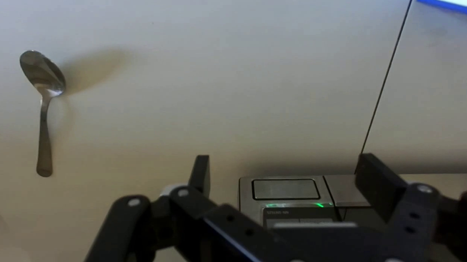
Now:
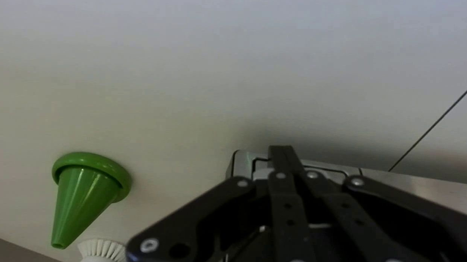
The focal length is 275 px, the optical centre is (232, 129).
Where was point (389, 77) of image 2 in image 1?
[324, 114]
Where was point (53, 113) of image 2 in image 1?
[123, 176]
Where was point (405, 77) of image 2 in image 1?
[333, 113]
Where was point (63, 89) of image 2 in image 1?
[130, 158]
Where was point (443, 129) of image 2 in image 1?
[374, 140]
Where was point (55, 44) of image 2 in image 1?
[127, 131]
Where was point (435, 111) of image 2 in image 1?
[362, 130]
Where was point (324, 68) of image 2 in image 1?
[284, 116]
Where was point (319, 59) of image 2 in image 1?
[279, 112]
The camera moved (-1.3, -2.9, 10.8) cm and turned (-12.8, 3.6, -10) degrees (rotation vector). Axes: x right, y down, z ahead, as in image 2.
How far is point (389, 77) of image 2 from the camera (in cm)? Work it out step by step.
In image 1: (324, 114)
Lens distortion: small
Corrected for the turn = (324, 114) rotated by (12.8, -3.6, 10) degrees = (314, 67)
Shift in x = 314 - 389 = -75 px
Pixels from centre = 314 - 232 = 82 px
Depth = (focal length * move right - pixels from centre * move ahead) / shift = (275 * (-1.3) - 82 * 10.8) / (-75) = (-357.5 - 885.6) / (-75) = -1243.1 / (-75) = 16.6 cm
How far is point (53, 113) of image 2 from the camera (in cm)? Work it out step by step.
In image 1: (123, 176)
Lens distortion: small
Corrected for the turn = (123, 176) rotated by (12.8, -3.6, 10) degrees = (102, 93)
Shift in x = 102 - 53 = 49 px
Pixels from centre = 102 - 232 = -130 px
Depth = (focal length * move right - pixels from centre * move ahead) / shift = (275 * (-1.3) - (-130) * 10.8) / 49 = (-357.5 - (-1404)) / 49 = 1046.5 / 49 = 21.4 cm
